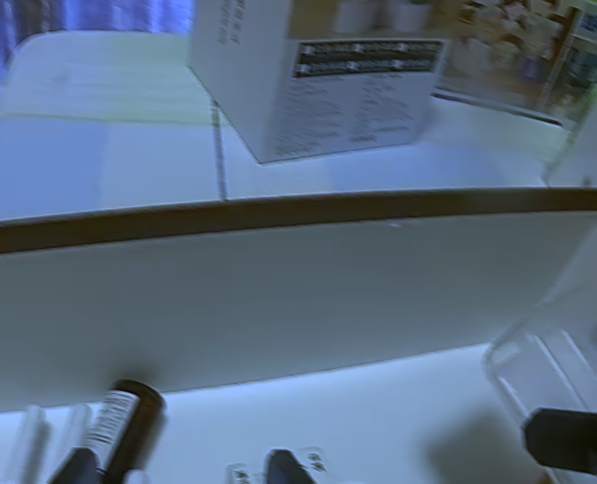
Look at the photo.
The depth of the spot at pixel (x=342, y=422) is 0.28m.
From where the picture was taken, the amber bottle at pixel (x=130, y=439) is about 0.23m away.
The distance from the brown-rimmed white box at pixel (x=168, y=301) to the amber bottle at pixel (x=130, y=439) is 0.06m.
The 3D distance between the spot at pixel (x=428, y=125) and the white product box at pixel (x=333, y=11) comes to 0.17m.
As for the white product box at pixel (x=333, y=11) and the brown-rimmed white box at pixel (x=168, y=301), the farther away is the white product box.
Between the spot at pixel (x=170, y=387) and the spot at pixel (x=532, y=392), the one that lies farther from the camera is the spot at pixel (x=170, y=387).
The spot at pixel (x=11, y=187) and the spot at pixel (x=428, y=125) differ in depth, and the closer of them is the spot at pixel (x=11, y=187).
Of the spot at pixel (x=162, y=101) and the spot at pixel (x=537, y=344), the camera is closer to the spot at pixel (x=537, y=344).
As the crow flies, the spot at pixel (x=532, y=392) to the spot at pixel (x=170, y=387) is 0.16m.
